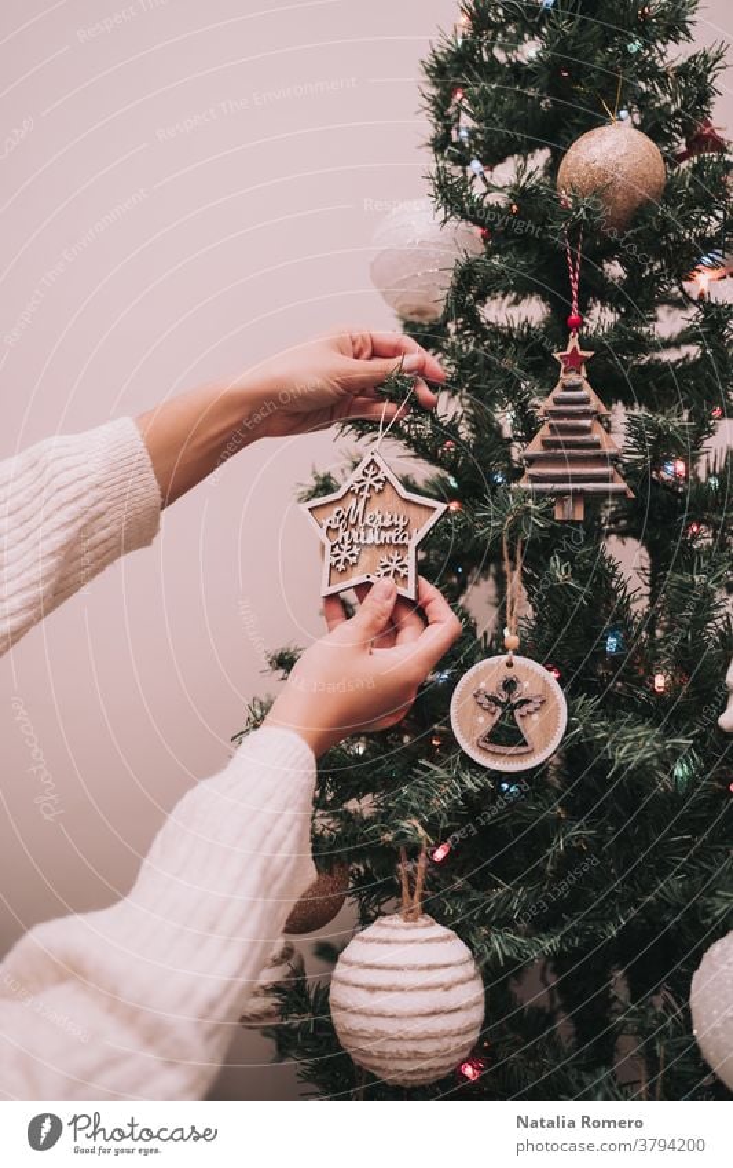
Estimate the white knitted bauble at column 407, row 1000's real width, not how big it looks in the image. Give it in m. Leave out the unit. 0.090
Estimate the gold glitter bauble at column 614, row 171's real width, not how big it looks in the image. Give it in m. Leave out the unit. 0.066
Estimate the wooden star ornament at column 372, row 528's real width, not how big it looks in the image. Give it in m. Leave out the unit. 0.083
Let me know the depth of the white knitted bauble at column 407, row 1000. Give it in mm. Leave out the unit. 948
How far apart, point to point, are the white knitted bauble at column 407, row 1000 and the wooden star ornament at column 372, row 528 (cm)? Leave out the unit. 30.7
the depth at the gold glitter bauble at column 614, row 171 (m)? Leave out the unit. 1.016
